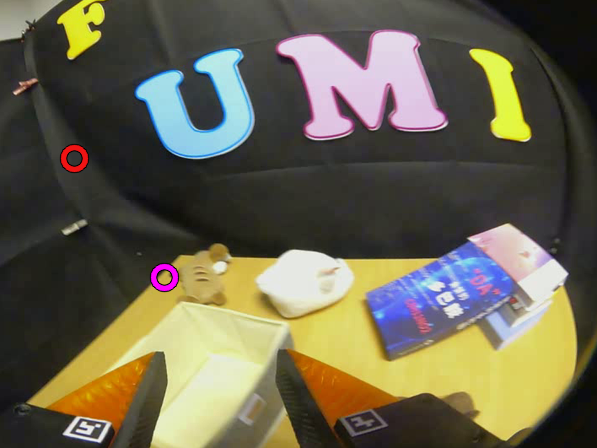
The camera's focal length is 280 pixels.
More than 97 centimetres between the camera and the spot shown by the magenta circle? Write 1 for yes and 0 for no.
0
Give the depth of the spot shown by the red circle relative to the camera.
roughly 78.6 centimetres
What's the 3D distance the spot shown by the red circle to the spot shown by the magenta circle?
roughly 66.8 centimetres
